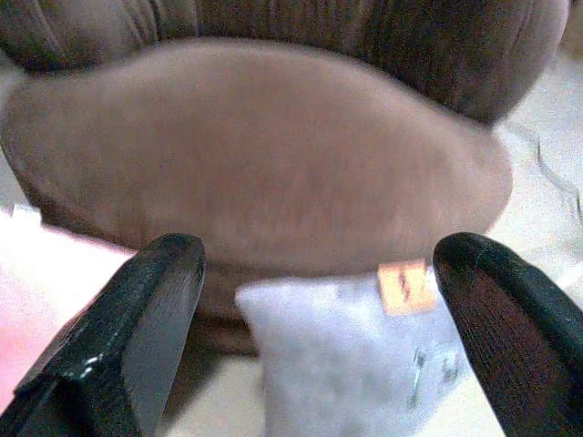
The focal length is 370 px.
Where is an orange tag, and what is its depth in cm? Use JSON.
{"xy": [405, 293], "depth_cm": 37.0}
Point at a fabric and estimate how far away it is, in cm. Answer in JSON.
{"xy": [472, 55], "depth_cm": 63.0}
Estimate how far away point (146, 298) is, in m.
0.068
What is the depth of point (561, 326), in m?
0.062
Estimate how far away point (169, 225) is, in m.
0.411
